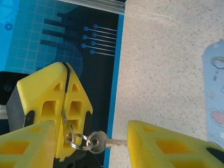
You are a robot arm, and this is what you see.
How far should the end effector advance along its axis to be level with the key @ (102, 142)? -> 0.018 m
